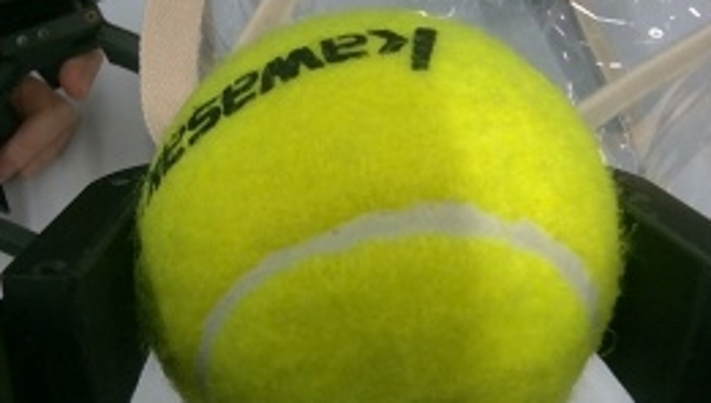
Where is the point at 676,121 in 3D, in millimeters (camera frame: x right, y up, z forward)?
(191, 48, 365)

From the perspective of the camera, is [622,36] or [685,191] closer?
[685,191]

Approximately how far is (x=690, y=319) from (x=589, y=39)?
34.5cm

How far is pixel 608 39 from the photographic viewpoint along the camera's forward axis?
383mm

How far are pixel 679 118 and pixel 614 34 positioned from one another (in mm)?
67

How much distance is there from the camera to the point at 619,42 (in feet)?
1.25

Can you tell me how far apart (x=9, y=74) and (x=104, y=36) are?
0.156 feet

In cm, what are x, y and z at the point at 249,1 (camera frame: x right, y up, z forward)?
(-6.0, 11.3, 33.3)

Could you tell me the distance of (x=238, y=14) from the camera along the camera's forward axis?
13.00 inches

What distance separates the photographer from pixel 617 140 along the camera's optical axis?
362 millimetres

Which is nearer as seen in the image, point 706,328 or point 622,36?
point 706,328

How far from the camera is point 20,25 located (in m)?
0.27

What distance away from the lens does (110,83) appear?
378 mm

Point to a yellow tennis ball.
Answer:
(377, 249)

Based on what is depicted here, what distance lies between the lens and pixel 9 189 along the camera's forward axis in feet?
1.17

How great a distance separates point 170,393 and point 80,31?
0.19 m

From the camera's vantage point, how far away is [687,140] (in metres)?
0.36
